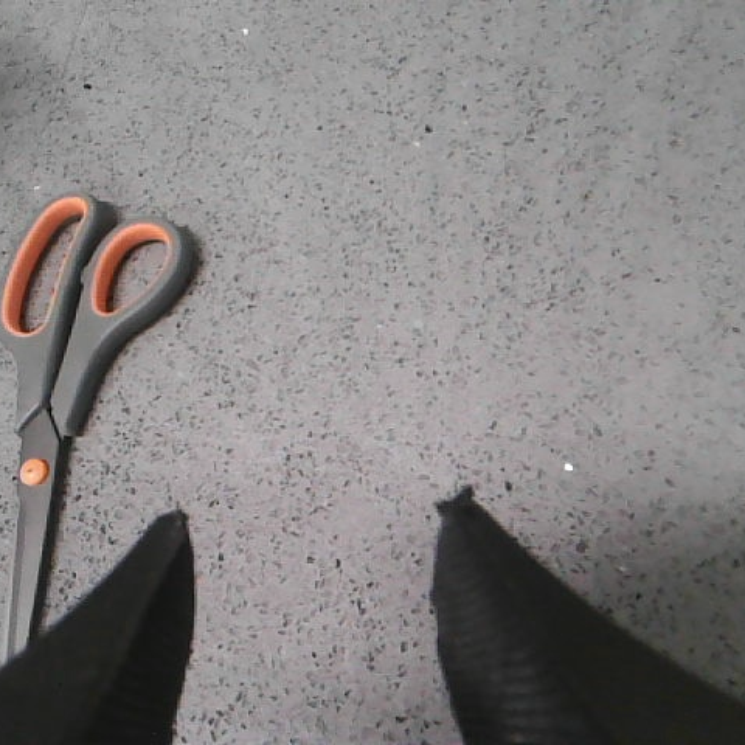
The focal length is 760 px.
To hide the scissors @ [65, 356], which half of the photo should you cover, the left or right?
left
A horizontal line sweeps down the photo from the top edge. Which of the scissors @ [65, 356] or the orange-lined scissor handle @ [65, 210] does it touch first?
the orange-lined scissor handle
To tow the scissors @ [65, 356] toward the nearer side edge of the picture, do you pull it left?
yes
